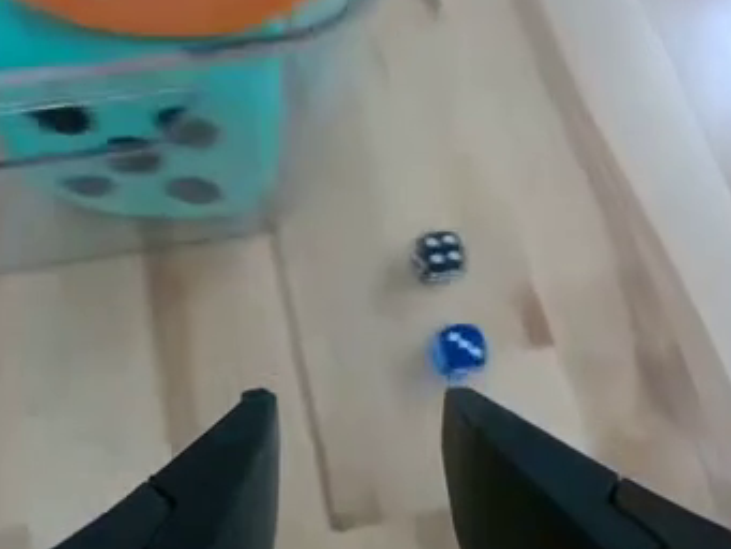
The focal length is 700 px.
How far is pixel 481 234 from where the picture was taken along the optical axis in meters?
0.255

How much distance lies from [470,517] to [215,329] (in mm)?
148

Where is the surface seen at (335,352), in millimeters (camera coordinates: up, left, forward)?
(-26, 10, 228)

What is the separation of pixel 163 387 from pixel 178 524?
159 millimetres

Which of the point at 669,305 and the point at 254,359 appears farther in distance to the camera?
the point at 669,305

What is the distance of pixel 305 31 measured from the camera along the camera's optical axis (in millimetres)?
174

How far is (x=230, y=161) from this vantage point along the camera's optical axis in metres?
0.210

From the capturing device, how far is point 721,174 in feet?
0.921

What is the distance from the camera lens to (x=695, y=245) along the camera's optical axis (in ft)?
0.872

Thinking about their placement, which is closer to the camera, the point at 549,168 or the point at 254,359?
the point at 254,359

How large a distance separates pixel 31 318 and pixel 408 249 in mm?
128

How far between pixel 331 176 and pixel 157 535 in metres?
0.203

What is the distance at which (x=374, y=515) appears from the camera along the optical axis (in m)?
0.210

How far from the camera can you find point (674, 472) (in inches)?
9.05

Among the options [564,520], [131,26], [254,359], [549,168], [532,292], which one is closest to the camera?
[564,520]

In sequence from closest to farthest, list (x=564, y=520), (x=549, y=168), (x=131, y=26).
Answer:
(x=564, y=520), (x=131, y=26), (x=549, y=168)

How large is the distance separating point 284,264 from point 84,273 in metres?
0.067

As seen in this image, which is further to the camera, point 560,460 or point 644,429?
point 644,429

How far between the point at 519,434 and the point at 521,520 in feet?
0.047

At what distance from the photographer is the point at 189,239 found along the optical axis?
0.776 feet

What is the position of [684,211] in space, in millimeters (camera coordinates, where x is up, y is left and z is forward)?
(23, -118, 271)

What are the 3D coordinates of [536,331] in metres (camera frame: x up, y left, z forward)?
(-0.020, -0.058, 0.243)

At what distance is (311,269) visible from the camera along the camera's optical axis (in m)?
0.239
